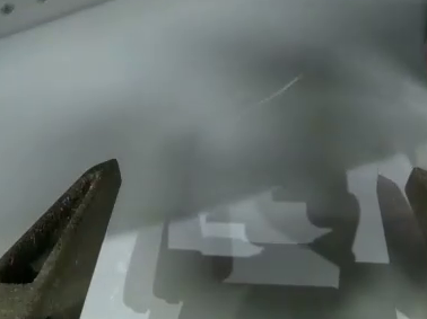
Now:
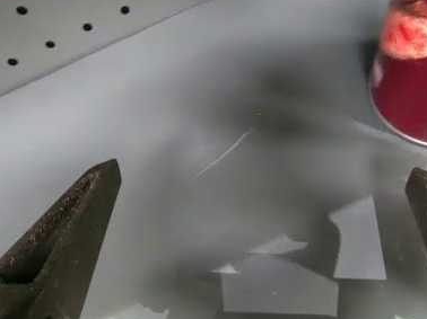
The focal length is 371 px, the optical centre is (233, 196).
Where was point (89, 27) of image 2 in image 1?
out of view
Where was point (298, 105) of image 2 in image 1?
[353, 60]
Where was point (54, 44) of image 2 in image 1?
out of view
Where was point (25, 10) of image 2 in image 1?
out of view
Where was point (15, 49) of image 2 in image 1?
out of view
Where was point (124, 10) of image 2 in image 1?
out of view
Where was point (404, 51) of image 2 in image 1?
out of view
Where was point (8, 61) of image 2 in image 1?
out of view
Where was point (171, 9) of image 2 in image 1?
out of view
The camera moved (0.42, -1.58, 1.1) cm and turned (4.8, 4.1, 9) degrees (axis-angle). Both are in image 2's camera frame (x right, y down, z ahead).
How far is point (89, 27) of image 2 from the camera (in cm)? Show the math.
In image 1: out of view, so can't triangulate
Estimated depth ≈ 22.2 cm
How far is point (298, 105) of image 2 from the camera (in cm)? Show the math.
In image 1: (353, 60)
Lens distortion: small
Corrected for the turn = (353, 60) rotated by (-4.8, -4.1, -9) degrees = (302, 82)
Shift in y = 82 - 105 = -23 px
Pixels from centre = 82 - 196 = -114 px
Depth = (focal length · move down - pixels from centre · move ahead) / shift = (371 · (-1.58) - (-114) · 1.1) / (-23) = (-586.18 - (-125.4)) / (-23) = -460.78 / (-23) = 20.0 cm
